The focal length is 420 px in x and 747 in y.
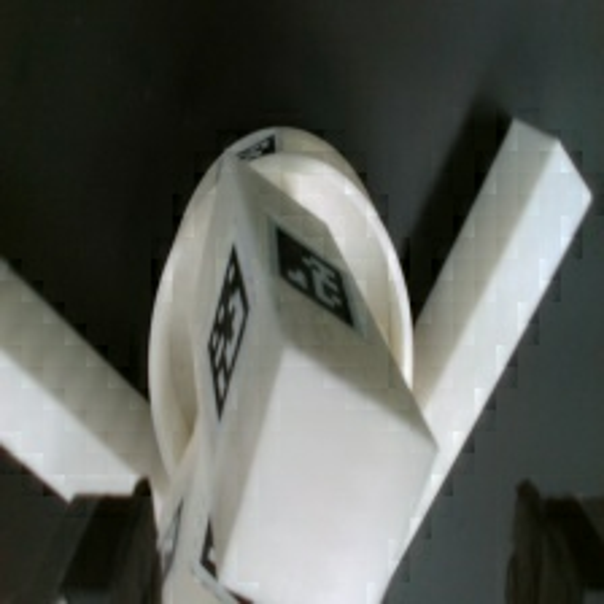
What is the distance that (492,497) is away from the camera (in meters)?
0.224

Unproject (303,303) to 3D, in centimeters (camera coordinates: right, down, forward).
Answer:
(-0.1, 0.1, 9.6)

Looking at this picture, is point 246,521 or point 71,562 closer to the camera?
point 71,562

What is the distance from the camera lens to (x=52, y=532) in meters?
0.201

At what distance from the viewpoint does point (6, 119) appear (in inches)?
6.39

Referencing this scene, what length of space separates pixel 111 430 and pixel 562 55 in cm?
20.5

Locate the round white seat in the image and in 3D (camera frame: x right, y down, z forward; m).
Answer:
[211,257], at (-0.029, -0.007, 0.130)

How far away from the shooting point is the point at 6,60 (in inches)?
6.22

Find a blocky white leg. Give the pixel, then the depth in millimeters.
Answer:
(319, 432), 85 millimeters

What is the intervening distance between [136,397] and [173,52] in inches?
3.34

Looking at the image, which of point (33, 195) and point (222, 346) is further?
point (33, 195)

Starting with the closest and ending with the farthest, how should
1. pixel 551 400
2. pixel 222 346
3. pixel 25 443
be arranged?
pixel 222 346 → pixel 25 443 → pixel 551 400

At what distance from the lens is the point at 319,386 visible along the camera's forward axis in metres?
0.083

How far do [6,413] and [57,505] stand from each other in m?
0.054

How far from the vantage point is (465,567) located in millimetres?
232

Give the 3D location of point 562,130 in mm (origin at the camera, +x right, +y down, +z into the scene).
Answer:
(112, -41, 187)

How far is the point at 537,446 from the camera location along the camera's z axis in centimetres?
22.0

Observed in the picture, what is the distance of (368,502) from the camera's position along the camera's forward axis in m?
0.090

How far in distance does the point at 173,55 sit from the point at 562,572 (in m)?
0.153
